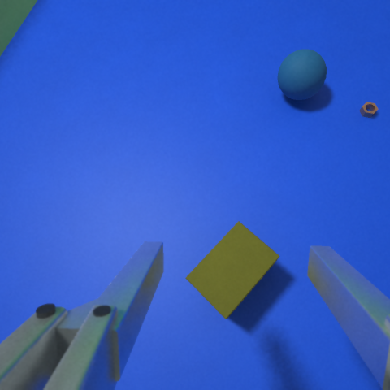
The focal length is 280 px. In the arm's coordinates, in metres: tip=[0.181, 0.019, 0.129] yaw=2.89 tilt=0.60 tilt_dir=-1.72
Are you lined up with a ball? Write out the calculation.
Ball: at (301, 74)
Where the gripper would land if lowered straight down: (235, 282)
Gap right in the picture ≈ 0.076 m
Gap up in the picture ≈ 0.225 m
Picture right, in the arm's axes = (cos(yaw), sin(yaw)) = (cos(2.89), sin(2.89)) = (-0.969, 0.249)
Picture up, in the arm's axes = (-sin(yaw), cos(yaw)) = (-0.249, -0.969)
Move = gap right · picture right + gap up · picture up = 0.076 · (-0.969, 0.249) + 0.225 · (-0.249, -0.969) = (-0.130, -0.199) m
Goal = tip + move = (0.181, 0.019) + (-0.130, -0.199) = (0.051, -0.180) m
Distance to move = √((-0.130)² + (-0.199)²) = 0.238 m
Lined up (within 0.02 m)? 0.238 ≥ 0.02, so no
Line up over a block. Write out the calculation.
Block: at (232, 269)
Where the gripper would land if lowered straight down: (235, 282)
Gap right in the picture ≈ -0.003 m
Gap up in the picture ≈ 0.011 m
Picture right, in the arm's axes = (cos(yaw), sin(yaw)) = (cos(2.89), sin(2.89)) = (-0.969, 0.249)
Picture up, in the arm's axes = (-sin(yaw), cos(yaw)) = (-0.249, -0.969)
Move = gap right · picture right + gap up · picture up = -0.003 · (-0.969, 0.249) + 0.011 · (-0.249, -0.969) = (0.000, -0.011) m
Goal = tip + move = (0.181, 0.019) + (0.000, -0.011) = (0.181, 0.008) m
Distance to move = √(0.000² + (-0.011)²) = 0.011 m
Lined up before the move (within 0.02 m)? 0.011 < 0.02, so yes
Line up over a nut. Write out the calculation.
Nut: at (369, 106)
Where the gripper would land if lowered straight down: (235, 282)
Gap right in the picture ≈ 0.165 m
Gap up in the picture ≈ 0.214 m
Picture right, in the arm's axes = (cos(yaw), sin(yaw)) = (cos(2.89), sin(2.89)) = (-0.969, 0.249)
Picture up, in the arm's axes = (-sin(yaw), cos(yaw)) = (-0.249, -0.969)
Move = gap right · picture right + gap up · picture up = 0.165 · (-0.969, 0.249) + 0.214 · (-0.249, -0.969) = (-0.213, -0.166) m
Goal = tip + move = (0.181, 0.019) + (-0.213, -0.166) = (-0.032, -0.147) m
Distance to move = √((-0.213)² + (-0.166)²) = 0.270 m
Lined up before the move (within 0.02 m)? 0.270 ≥ 0.02, so no
